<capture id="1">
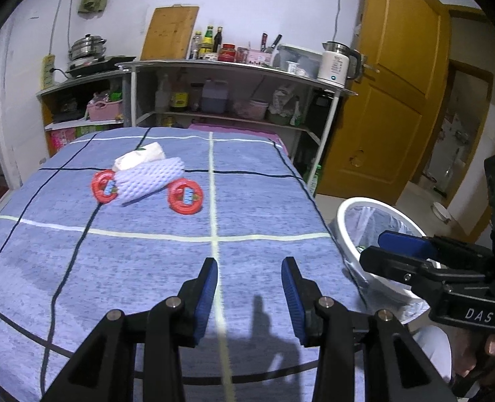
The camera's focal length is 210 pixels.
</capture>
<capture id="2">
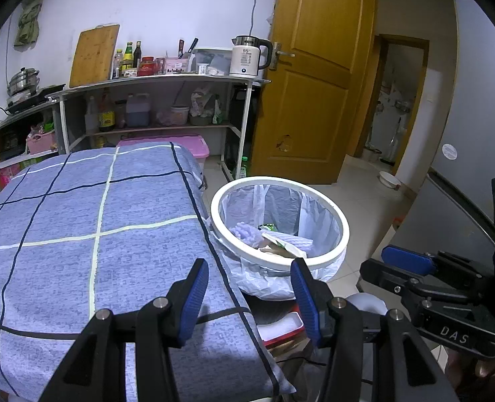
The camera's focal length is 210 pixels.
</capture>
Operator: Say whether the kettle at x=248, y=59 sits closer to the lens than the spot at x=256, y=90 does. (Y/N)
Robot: Y
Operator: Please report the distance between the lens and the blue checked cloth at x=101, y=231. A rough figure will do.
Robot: It's about 24 cm away.
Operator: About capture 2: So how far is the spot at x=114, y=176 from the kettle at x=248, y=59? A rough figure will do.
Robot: Close to 84 cm.
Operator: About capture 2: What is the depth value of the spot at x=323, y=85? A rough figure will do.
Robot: I'd estimate 114 cm.
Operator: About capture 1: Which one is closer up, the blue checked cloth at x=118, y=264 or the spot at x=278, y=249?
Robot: The blue checked cloth at x=118, y=264 is nearer the lens.
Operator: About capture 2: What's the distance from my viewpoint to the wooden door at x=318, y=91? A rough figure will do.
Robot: Maybe 116 cm.
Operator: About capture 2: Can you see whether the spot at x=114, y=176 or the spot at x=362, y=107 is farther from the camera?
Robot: The spot at x=362, y=107 sits farther back.
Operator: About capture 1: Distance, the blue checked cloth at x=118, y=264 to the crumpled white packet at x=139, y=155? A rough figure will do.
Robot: roughly 19 cm
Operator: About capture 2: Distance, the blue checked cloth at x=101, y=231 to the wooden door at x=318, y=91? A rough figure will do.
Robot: It comes to 138 cm.
